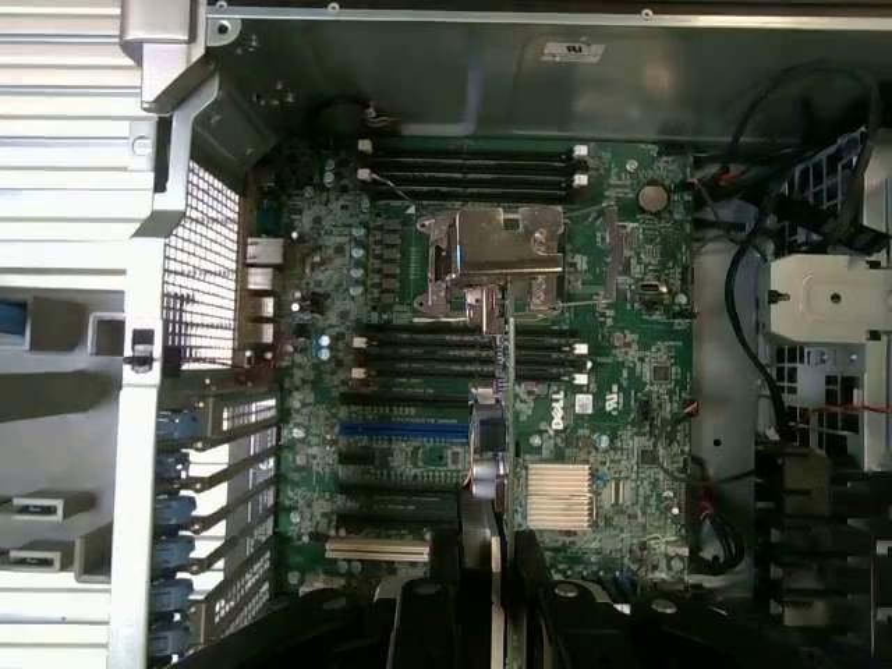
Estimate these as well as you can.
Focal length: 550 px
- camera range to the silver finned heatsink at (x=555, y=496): 38 cm
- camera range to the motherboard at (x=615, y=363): 38 cm
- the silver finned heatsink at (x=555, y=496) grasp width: 5 cm
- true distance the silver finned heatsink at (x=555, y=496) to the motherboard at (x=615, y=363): 10 cm
